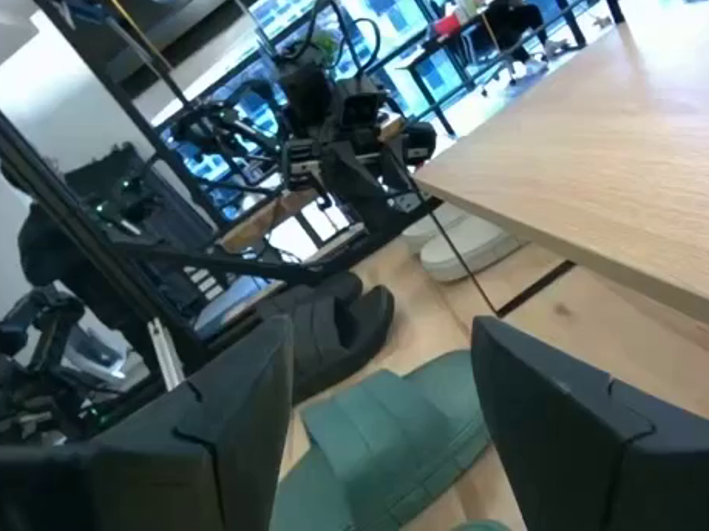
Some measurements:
From the hand's current position, the teal slide located at <399, 437> is to the right.
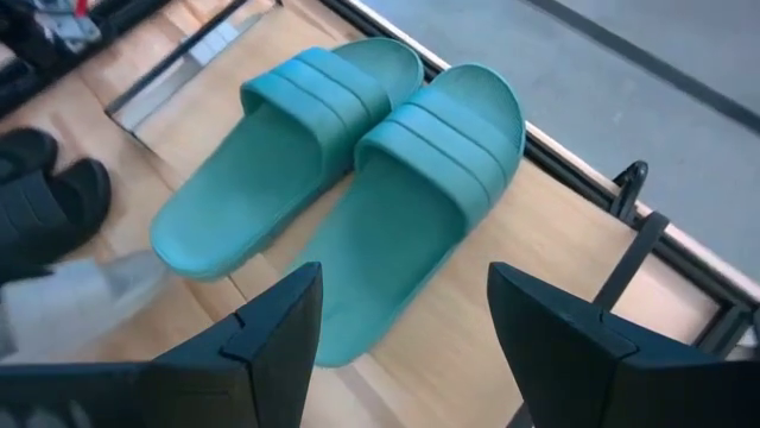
From the hand's current position, the teal slide located at <325, 95> is to the left.
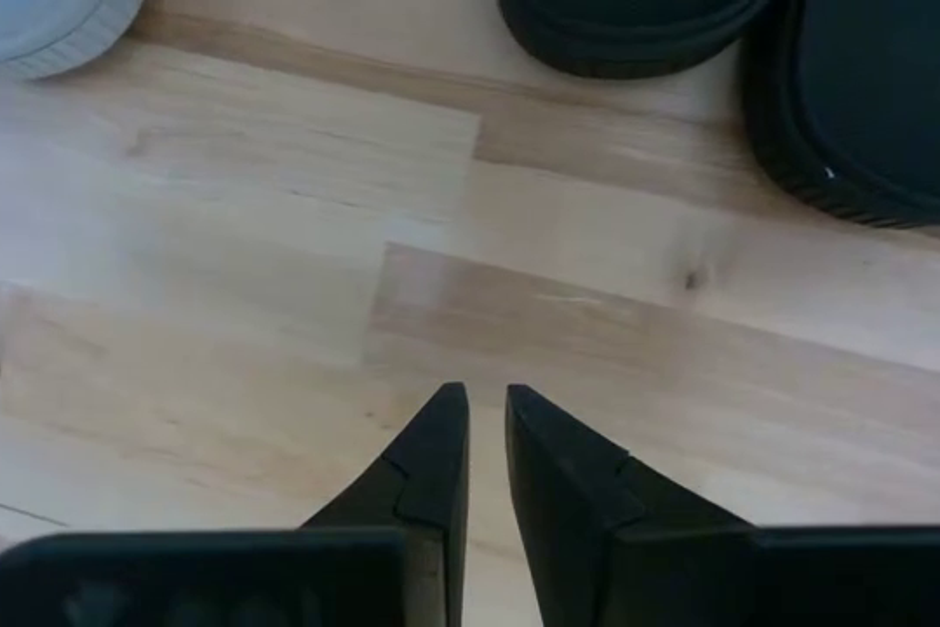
From the hand's current position, the white pot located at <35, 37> is to the left.
